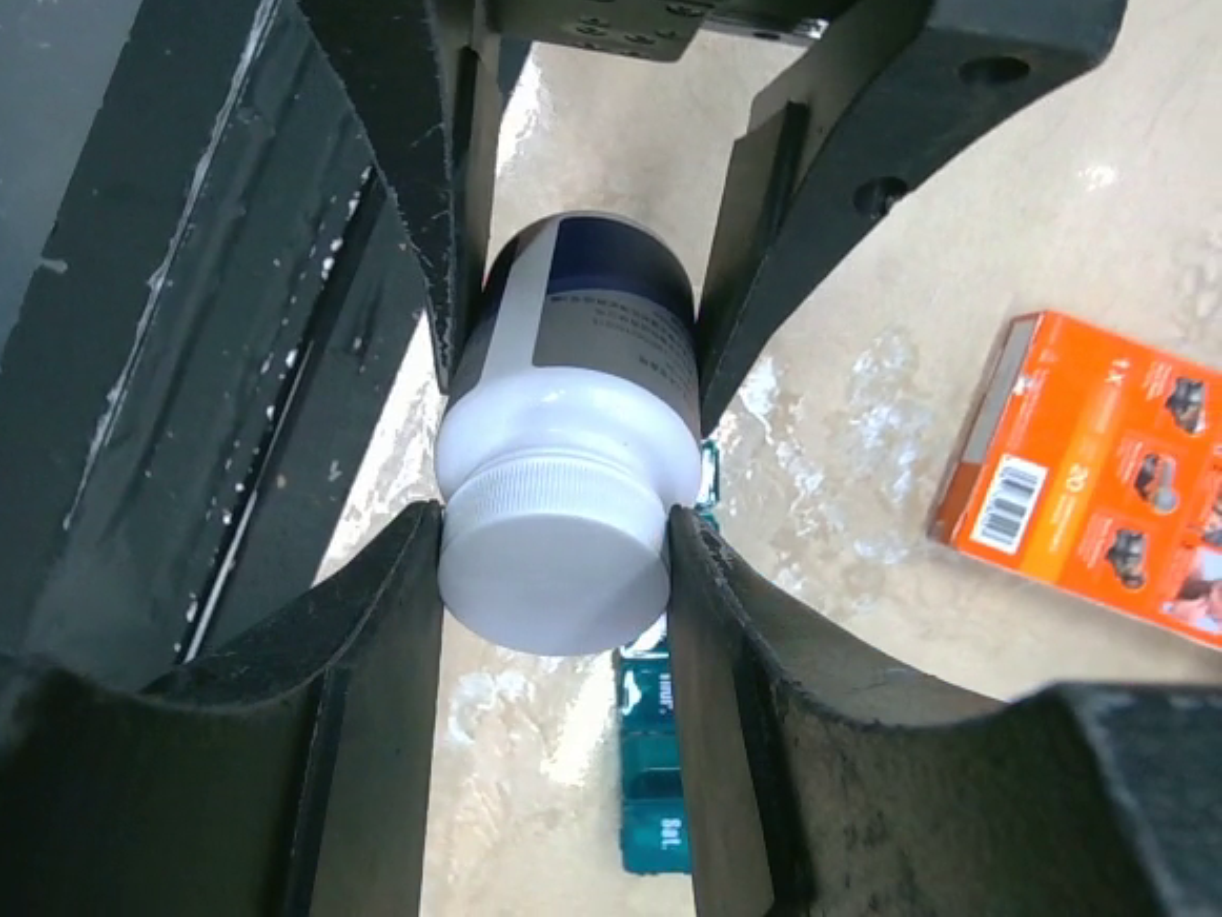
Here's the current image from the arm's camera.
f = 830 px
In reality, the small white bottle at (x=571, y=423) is 46 mm wide.
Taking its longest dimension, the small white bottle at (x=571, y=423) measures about 91 mm.
